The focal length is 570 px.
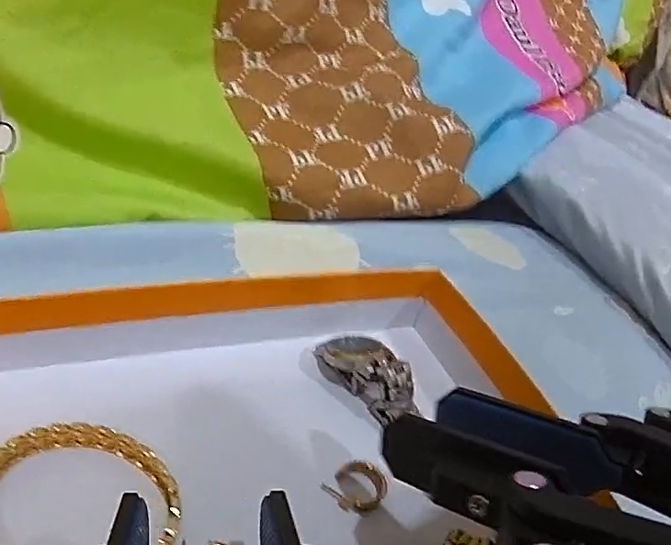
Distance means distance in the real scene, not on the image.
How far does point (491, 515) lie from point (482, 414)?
0.145 ft

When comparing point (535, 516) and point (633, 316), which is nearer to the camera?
point (535, 516)

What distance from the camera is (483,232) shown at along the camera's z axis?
358 mm

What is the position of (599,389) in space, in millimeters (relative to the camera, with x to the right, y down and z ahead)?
(136, 52, 260)

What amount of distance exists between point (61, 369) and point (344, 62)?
275 millimetres

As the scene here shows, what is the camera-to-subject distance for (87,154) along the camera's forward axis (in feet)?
0.92

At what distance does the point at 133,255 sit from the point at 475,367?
0.480ft

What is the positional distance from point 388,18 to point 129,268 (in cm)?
28.3

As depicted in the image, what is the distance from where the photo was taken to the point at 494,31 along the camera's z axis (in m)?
0.48

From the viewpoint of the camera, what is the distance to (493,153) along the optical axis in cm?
38.1

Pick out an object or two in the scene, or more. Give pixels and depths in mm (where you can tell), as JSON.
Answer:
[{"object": "gold chain bracelet", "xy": [74, 491]}, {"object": "silver watch", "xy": [364, 367], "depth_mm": 201}]

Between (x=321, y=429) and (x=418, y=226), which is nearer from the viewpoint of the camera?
(x=321, y=429)

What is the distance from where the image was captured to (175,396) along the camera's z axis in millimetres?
178

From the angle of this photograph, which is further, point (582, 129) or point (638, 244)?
point (582, 129)

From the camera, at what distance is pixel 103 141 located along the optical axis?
279mm

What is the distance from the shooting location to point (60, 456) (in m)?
0.14

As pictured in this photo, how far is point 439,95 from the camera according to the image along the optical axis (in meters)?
0.37

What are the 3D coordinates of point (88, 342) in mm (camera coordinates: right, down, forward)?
(-81, 22, 172)
